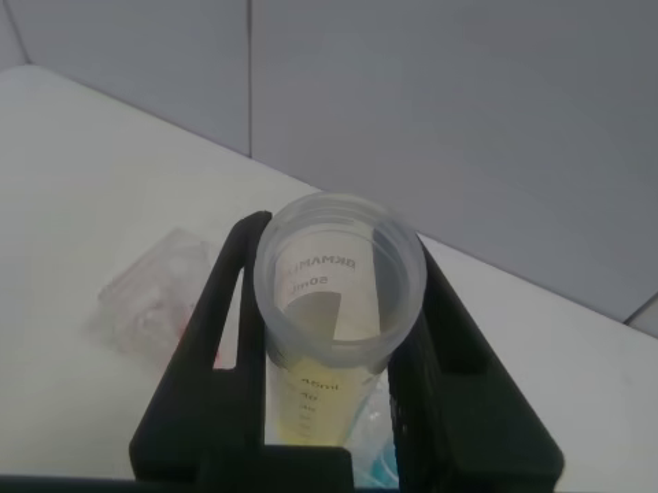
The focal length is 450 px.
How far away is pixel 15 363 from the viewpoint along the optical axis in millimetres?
316

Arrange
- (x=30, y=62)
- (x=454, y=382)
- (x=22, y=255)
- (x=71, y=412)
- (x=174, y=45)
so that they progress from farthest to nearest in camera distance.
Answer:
(x=30, y=62)
(x=174, y=45)
(x=22, y=255)
(x=71, y=412)
(x=454, y=382)

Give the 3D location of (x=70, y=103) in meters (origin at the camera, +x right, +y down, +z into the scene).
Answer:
(-0.348, -0.194, 0.568)

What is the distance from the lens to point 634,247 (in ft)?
1.19

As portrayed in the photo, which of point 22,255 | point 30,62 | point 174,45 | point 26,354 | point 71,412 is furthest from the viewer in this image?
point 30,62

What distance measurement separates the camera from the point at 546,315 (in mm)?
406

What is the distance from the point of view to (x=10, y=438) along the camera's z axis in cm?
28.0

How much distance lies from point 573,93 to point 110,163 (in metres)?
0.45

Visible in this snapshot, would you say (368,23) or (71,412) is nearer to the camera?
(71,412)

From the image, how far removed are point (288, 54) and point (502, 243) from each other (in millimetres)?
255

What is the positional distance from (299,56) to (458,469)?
386 mm

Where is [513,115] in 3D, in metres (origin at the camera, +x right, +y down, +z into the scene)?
(0.134, -0.096, 0.341)

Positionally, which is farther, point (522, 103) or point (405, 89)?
point (405, 89)

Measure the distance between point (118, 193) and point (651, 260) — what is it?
0.48m

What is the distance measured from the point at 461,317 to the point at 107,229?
412mm

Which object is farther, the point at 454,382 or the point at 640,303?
the point at 640,303

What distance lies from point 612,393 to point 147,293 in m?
0.38

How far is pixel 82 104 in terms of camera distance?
566mm

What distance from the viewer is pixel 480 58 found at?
32.6 cm

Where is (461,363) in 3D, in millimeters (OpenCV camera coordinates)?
(24, 22, 85)

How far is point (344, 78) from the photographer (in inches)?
15.20

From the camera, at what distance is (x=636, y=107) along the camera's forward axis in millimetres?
303

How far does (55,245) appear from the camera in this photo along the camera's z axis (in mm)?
399
